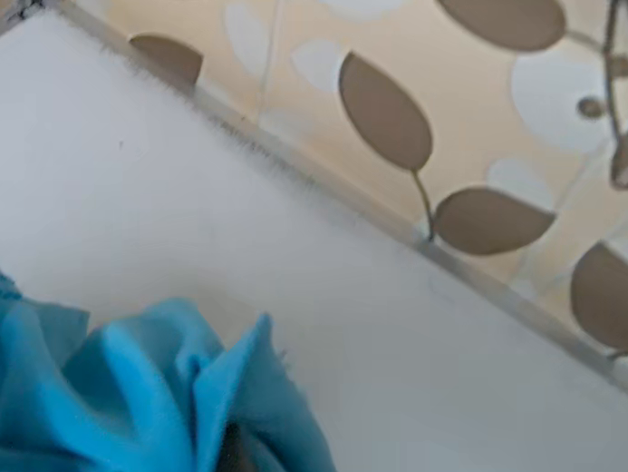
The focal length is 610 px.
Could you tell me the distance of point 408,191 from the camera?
580 millimetres

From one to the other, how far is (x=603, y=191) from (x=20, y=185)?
17.92 inches

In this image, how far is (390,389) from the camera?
508mm

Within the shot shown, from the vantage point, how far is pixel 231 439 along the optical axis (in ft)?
0.305

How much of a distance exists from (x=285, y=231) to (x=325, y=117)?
10.5 centimetres

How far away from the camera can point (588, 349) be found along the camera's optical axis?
58.8cm

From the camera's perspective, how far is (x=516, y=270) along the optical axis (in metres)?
0.580

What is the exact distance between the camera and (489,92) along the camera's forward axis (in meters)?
0.480

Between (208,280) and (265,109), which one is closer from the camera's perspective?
(208,280)

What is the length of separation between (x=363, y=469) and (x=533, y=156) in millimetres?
245

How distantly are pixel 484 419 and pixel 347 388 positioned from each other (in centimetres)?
10.1

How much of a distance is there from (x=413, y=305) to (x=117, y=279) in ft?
0.798

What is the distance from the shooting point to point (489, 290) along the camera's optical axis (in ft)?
1.938

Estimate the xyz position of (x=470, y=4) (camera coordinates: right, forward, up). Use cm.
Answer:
(10.9, 44.0, 15.3)

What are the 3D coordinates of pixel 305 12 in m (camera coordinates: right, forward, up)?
(-0.006, 0.501, 0.176)

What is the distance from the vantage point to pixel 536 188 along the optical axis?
52.0 centimetres

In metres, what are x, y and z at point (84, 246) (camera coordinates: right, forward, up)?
(-0.187, 0.487, -0.009)

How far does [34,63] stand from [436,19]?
1.283 ft

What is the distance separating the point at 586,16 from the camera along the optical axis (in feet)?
1.362
